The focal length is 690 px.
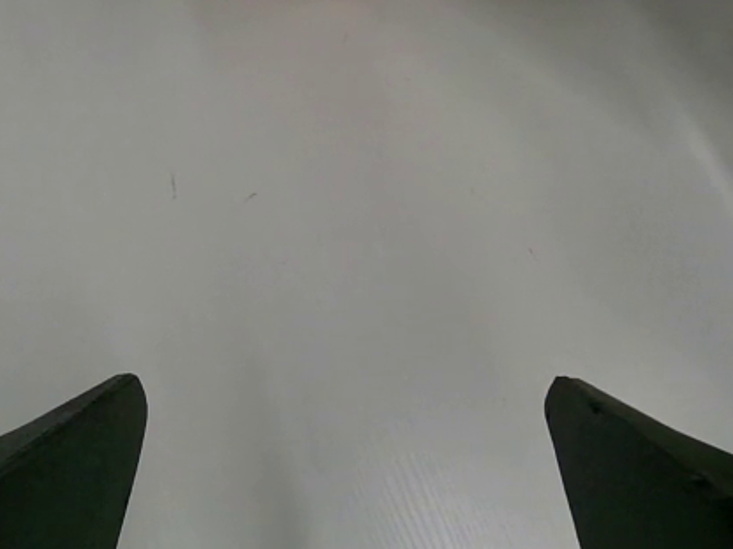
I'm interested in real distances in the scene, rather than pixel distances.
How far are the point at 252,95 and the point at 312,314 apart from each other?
0.148 meters

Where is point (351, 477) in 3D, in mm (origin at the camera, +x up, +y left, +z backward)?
(-108, 8, -360)

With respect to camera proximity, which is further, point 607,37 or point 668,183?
point 607,37

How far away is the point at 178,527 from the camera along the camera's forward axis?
0.342 m

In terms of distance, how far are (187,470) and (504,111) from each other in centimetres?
29.5

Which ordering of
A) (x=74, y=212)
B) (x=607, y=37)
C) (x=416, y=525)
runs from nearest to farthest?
(x=416, y=525)
(x=74, y=212)
(x=607, y=37)

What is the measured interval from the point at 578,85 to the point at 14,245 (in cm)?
36.8

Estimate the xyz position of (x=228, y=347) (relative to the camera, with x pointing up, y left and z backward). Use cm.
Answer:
(-4.1, 7.7, -37.8)

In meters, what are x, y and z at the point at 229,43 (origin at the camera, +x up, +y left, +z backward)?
(0.149, 0.088, -0.449)

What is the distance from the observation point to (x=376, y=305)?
0.396m

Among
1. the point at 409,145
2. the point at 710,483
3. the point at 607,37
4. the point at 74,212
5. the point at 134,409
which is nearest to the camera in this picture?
the point at 710,483

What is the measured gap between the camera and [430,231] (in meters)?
0.417

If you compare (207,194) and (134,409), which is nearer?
(134,409)

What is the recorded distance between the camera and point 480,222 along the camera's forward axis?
42.2 cm

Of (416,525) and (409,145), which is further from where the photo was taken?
(409,145)

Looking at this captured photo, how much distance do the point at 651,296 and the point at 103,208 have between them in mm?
331

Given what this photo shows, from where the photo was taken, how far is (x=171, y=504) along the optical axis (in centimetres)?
34.5

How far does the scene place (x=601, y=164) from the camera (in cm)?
44.7

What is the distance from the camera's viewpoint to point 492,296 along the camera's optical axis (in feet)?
1.332

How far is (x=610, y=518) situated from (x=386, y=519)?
25.7 centimetres

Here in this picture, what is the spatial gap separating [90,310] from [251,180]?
0.119 metres

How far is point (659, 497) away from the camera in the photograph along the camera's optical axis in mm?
98

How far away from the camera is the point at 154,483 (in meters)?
0.348
